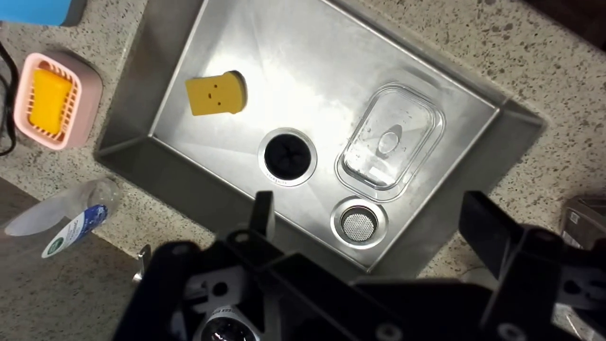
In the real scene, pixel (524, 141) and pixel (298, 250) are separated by 40.3 cm, point to point.
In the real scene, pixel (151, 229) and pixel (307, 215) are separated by 28.5 cm, point to point.
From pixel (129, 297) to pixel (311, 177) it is 36.0 cm.
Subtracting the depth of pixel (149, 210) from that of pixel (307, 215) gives 12.0 cm.
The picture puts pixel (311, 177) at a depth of 66.6 cm.
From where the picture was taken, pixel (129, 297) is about 53.2 cm away.
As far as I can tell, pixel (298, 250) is 64.8 cm from the camera.
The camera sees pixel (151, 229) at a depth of 58.1 cm.
